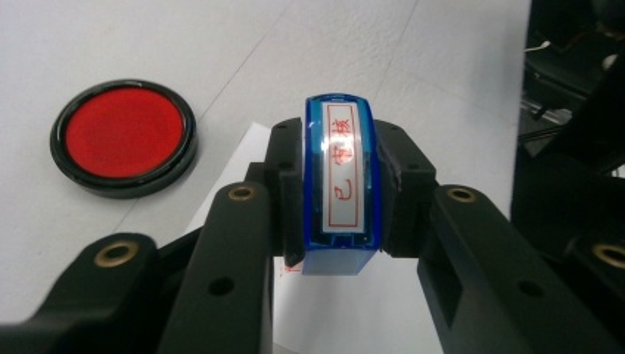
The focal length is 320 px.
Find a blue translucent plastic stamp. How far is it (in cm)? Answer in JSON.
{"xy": [341, 173], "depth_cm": 9.4}
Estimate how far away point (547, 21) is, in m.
0.749
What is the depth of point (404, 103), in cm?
22.8
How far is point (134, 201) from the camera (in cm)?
16.3
